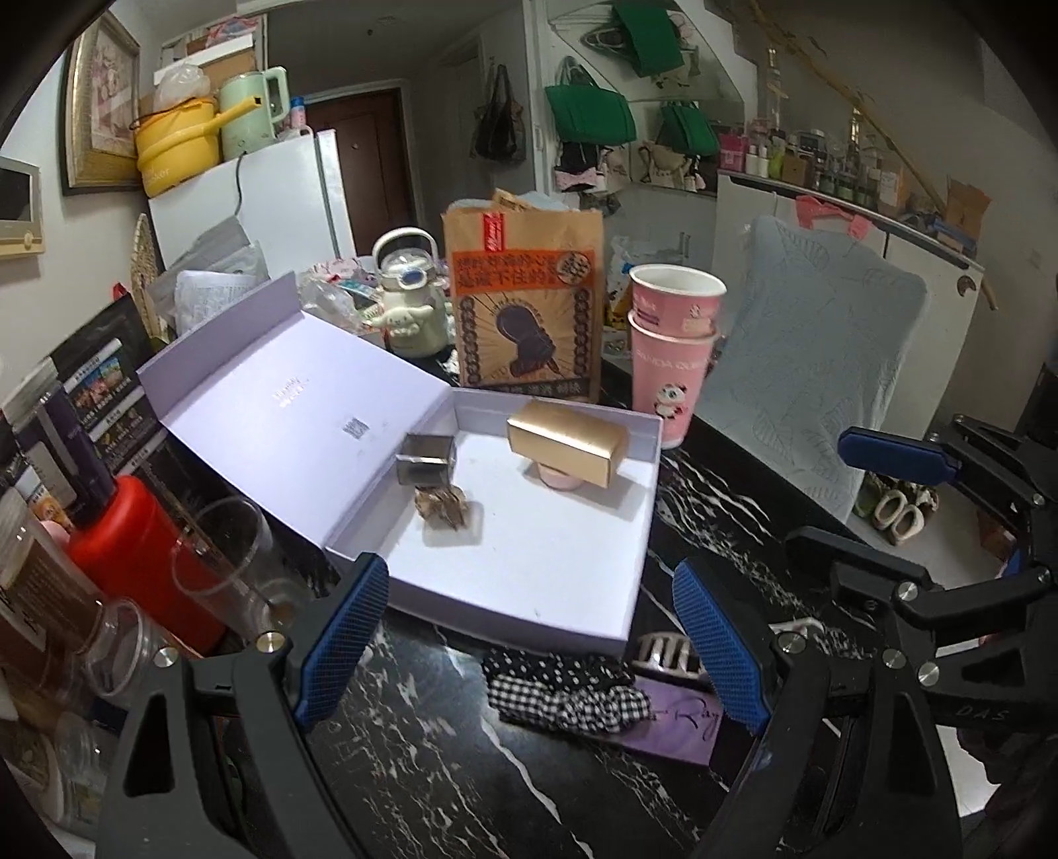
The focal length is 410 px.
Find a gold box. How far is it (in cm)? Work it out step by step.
Position in the image: (568, 445)
Opposite edges: (507, 420), (620, 462)
Span in the image = sqrt((620 - 507)**2 + (462 - 420)**2) = 121 px
Actual span ~ 10.7 cm
Distance from the camera = focal length * actual span / span in the image = 410 * 10.7 / 121 = 36.3 cm
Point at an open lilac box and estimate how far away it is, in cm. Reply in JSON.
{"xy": [614, 528], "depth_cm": 34.1}
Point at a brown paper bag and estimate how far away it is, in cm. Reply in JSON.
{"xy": [525, 304], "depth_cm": 38.7}
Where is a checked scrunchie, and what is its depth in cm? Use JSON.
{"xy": [568, 693], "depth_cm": 20.6}
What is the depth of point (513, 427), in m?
0.365
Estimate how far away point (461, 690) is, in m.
0.243
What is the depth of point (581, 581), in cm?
30.5
